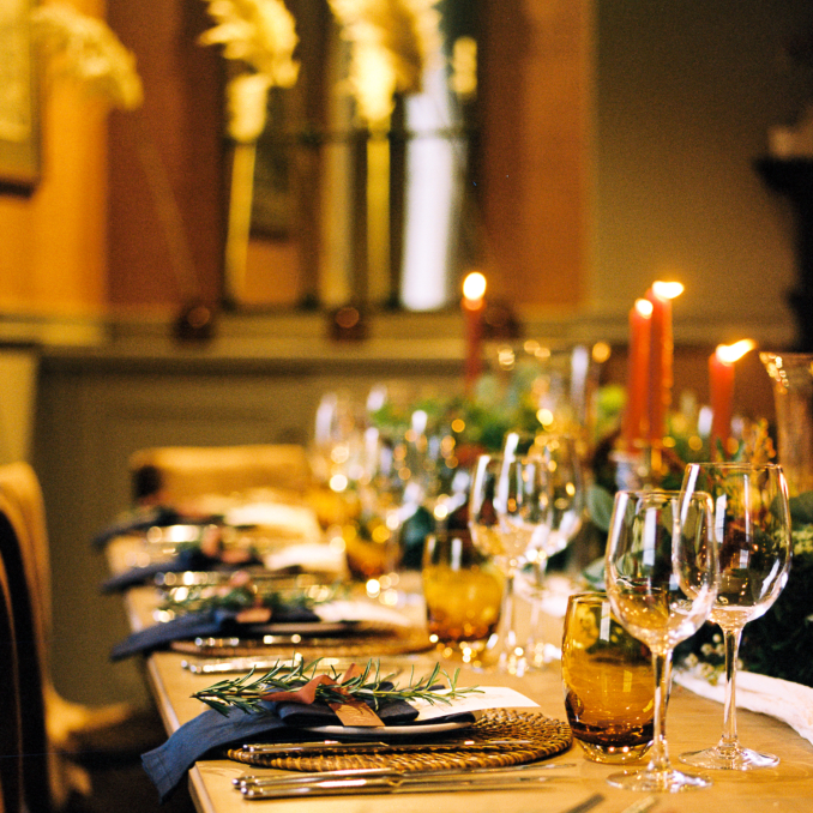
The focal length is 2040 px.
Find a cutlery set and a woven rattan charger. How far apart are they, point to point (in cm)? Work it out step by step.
Cutlery set: at (395, 780), depth: about 150.0 cm
Woven rattan charger: at (485, 727), depth: about 168.0 cm
Difference across the image: about 7.4 cm
Depth difference = 168.0 - 150.0 = 18.0 cm
Distance = sqrt(difference across the image^2 + depth difference^2) = sqrt(7.4^2 + 18.0^2) = 19.5 cm
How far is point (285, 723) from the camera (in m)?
1.615
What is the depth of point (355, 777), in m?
1.506
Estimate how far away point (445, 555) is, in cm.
209.9
